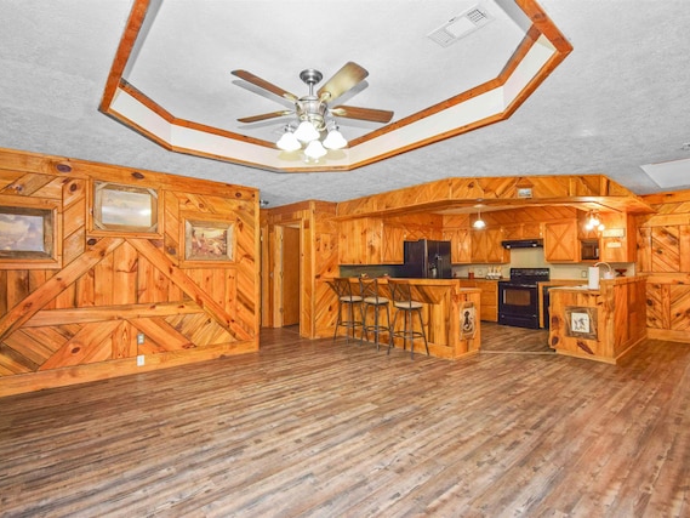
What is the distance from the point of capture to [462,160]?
3.99 m

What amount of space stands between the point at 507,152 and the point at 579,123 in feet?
2.46

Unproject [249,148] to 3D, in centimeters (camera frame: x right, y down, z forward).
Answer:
(-113, -130, 412)

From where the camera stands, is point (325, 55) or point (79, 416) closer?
point (325, 55)

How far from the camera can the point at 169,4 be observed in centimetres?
194

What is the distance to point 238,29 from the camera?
218 cm

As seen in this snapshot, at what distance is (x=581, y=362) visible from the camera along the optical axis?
486cm

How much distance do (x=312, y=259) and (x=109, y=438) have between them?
4.22m

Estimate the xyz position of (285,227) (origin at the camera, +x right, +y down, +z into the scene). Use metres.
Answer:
(-1.31, -0.69, 7.71)

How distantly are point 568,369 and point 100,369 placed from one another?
579 centimetres

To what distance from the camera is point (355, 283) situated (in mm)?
6151

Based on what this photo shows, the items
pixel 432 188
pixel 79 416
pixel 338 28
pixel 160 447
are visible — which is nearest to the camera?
pixel 338 28

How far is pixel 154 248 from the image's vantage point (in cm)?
458

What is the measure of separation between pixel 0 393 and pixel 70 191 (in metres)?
2.26

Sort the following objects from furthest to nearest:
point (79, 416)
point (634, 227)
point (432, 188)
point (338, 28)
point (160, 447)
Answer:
point (634, 227)
point (432, 188)
point (79, 416)
point (160, 447)
point (338, 28)

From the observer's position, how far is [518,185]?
4708 mm

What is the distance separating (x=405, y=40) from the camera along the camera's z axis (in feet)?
7.53

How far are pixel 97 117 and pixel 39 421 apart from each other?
2667 mm

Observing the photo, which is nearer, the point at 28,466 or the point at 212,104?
the point at 28,466

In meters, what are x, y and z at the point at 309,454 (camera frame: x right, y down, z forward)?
(-0.25, 1.41, 2.52)

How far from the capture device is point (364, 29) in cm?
220

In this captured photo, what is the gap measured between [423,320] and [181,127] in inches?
162

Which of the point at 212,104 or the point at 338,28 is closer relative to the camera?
the point at 338,28
